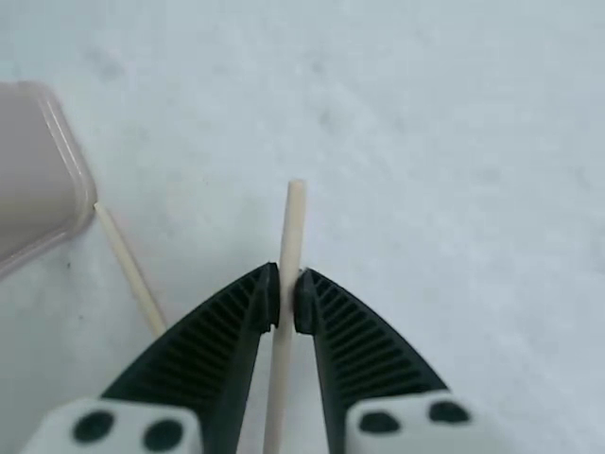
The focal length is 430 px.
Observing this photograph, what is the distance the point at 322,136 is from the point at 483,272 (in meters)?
0.076

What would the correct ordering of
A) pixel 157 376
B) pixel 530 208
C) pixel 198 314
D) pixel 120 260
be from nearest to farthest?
pixel 157 376 → pixel 198 314 → pixel 530 208 → pixel 120 260

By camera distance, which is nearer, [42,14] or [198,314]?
[198,314]

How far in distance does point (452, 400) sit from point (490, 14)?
131mm

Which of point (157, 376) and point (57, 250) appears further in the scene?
point (57, 250)

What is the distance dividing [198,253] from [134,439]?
0.109 meters

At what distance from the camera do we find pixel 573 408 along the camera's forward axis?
143mm

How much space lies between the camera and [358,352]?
99mm

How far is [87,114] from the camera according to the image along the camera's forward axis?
188 millimetres

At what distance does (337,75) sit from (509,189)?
75 millimetres

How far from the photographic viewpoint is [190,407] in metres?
0.081

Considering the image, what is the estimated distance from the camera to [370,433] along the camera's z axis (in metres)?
0.073

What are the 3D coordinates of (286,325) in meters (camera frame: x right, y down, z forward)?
(-0.008, 0.033, 0.144)

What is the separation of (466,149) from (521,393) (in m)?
0.086

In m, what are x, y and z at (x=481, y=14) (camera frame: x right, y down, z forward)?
(0.059, -0.074, 0.149)

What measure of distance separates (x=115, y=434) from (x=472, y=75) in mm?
147

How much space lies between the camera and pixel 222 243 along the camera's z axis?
172mm

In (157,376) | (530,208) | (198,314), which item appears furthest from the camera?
(530,208)

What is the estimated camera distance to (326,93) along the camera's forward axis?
0.529ft

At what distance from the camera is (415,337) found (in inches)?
6.09

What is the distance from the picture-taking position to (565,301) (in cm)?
14.3

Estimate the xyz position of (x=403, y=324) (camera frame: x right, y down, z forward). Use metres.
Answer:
(0.034, 0.036, 0.156)
